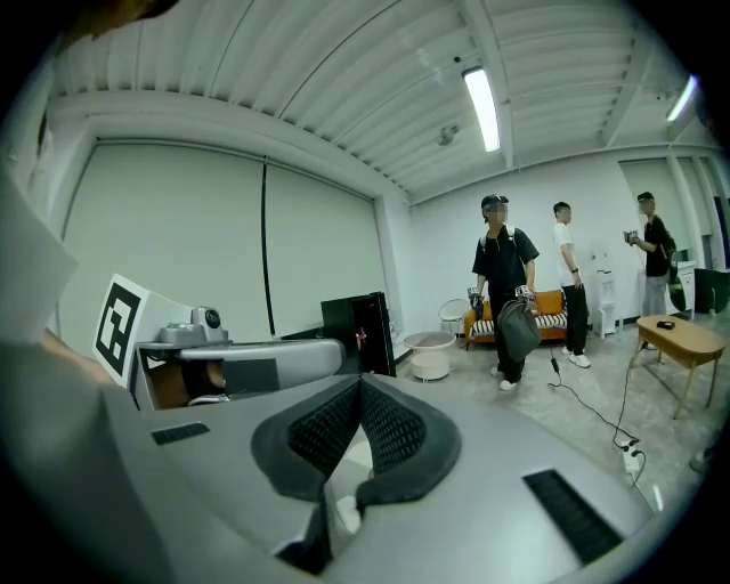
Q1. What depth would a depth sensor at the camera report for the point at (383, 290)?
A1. 2.59 m

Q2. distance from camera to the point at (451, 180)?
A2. 2.64 m

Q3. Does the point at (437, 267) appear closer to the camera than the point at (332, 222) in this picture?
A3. No

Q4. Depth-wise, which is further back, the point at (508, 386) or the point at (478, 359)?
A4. The point at (478, 359)

